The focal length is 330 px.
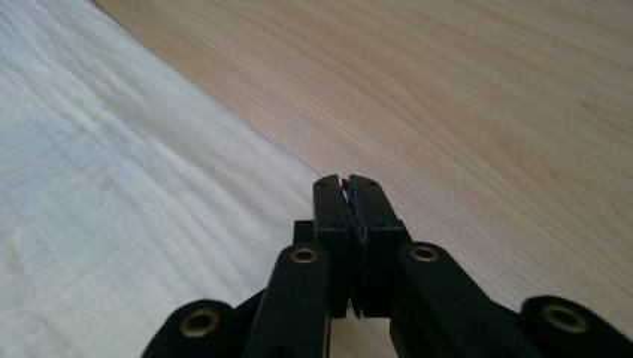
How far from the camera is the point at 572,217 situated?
0.149 metres

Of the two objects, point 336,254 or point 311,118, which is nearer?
point 336,254

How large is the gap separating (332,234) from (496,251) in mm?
101

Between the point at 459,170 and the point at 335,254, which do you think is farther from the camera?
the point at 459,170

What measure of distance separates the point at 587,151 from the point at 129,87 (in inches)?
10.28

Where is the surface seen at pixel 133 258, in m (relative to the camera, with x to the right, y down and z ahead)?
(-0.080, 0.035, 0.141)

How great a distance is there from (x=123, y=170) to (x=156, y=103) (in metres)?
0.047

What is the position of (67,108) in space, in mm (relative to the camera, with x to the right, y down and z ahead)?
(-145, -41, 188)

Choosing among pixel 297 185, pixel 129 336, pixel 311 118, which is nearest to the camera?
pixel 129 336

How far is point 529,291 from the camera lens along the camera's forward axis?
133mm

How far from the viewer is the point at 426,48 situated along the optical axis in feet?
0.693

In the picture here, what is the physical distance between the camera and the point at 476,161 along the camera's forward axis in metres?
0.165

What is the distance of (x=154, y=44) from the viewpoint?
0.218 meters

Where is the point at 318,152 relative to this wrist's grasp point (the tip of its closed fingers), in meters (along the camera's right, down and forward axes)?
(-0.007, -0.020, 0.057)

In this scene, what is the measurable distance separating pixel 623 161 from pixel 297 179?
0.166 meters

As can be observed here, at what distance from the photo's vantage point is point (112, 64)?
20.8 centimetres

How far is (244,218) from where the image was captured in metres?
0.151

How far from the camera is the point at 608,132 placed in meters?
0.175

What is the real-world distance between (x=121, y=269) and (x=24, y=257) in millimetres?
45

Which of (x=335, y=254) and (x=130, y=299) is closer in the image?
(x=335, y=254)

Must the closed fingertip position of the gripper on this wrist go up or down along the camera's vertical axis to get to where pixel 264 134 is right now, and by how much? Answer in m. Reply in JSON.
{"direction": "up", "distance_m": 0.030}

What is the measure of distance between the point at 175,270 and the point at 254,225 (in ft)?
0.125

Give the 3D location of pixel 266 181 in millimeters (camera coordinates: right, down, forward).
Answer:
(-24, 1, 161)

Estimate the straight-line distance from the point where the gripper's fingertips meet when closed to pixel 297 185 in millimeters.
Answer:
50

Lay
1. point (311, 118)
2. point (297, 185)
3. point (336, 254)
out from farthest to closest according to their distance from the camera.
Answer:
point (311, 118) → point (297, 185) → point (336, 254)

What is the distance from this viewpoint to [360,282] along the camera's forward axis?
78mm

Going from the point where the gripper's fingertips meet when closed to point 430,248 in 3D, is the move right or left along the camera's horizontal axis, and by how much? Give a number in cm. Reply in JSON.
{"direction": "right", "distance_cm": 1.7}
